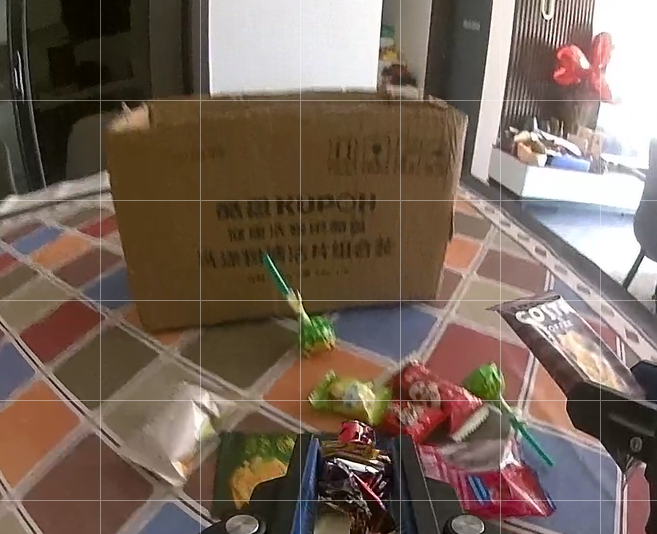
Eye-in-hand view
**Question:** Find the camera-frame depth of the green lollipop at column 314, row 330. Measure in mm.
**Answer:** Seen from the camera, the green lollipop at column 314, row 330 lies at a depth of 268 millimeters.

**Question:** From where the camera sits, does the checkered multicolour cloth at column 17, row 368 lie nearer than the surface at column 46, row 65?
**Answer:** yes

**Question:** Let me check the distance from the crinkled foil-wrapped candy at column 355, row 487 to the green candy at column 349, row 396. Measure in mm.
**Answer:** As the crow flies, the crinkled foil-wrapped candy at column 355, row 487 to the green candy at column 349, row 396 is 131 millimeters.

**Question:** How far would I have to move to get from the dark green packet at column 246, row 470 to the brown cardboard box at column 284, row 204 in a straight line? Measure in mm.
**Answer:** A string stretched from the dark green packet at column 246, row 470 to the brown cardboard box at column 284, row 204 would measure 160 millimeters.

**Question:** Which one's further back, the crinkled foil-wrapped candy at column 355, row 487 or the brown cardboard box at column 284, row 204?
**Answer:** Comparing the brown cardboard box at column 284, row 204 and the crinkled foil-wrapped candy at column 355, row 487, the more distant object is the brown cardboard box.

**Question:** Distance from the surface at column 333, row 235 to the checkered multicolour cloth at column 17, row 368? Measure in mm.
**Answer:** As the crow flies, the checkered multicolour cloth at column 17, row 368 to the surface at column 333, row 235 is 267 millimeters.

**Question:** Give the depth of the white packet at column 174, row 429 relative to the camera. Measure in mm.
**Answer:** From the viewpoint of this photo, the white packet at column 174, row 429 is 190 millimeters away.

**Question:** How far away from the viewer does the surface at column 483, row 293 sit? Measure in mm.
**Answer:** Seen from the camera, the surface at column 483, row 293 lies at a depth of 350 millimeters.

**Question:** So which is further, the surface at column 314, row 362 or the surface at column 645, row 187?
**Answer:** Between the surface at column 645, row 187 and the surface at column 314, row 362, the one that lies farther from the camera is the surface at column 645, row 187.

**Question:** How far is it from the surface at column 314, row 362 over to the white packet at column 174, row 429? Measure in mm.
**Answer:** As the crow flies, the surface at column 314, row 362 to the white packet at column 174, row 429 is 109 millimeters.

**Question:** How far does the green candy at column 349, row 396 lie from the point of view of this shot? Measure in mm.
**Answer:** By my estimate, the green candy at column 349, row 396 is 228 millimeters from the camera.

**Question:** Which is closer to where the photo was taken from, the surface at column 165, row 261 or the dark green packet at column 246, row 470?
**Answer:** Of the dark green packet at column 246, row 470 and the surface at column 165, row 261, the one nearer the lens is the dark green packet at column 246, row 470.

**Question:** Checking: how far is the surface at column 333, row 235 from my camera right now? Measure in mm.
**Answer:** The surface at column 333, row 235 lies at roughly 283 millimeters from the camera.

